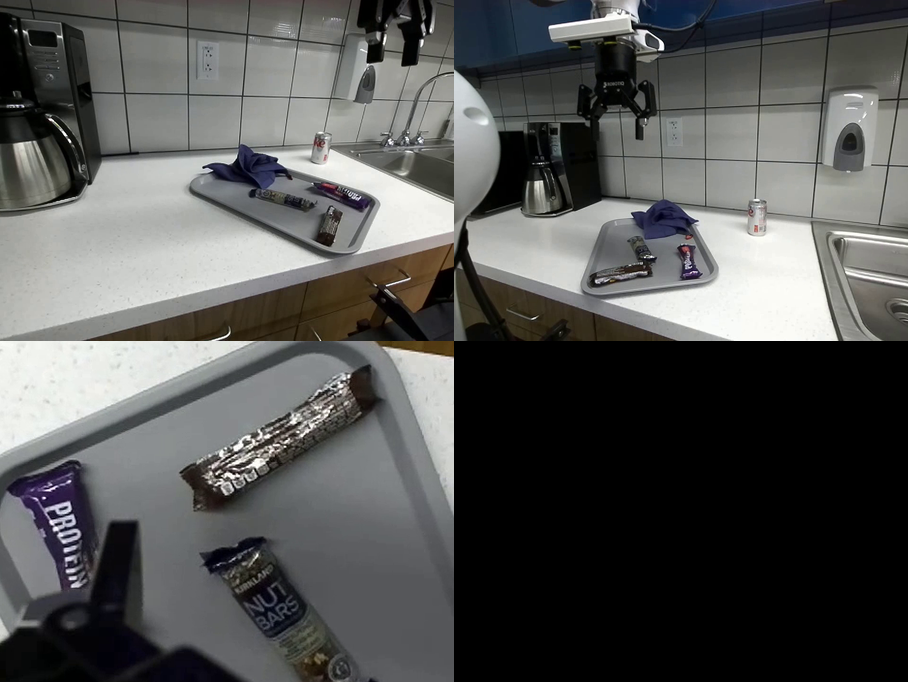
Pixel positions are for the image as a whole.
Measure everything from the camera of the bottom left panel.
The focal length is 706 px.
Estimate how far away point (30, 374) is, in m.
0.466
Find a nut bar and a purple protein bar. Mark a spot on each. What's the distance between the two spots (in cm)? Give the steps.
Nut bar: pixel (285, 618), depth ≈ 47.5 cm
Purple protein bar: pixel (60, 521), depth ≈ 45.7 cm
Offset in the image plane ≈ 16.2 cm
Depth offset = 47.5 - 45.7 = 1.8 cm
Total distance = sqrt(offset in the image plane^2 + depth offset^2) = sqrt(16.2^2 + 1.8^2) = 16.3 cm
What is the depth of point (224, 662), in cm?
50.1
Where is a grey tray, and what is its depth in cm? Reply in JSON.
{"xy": [385, 552], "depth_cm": 48.5}
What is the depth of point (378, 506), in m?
0.479
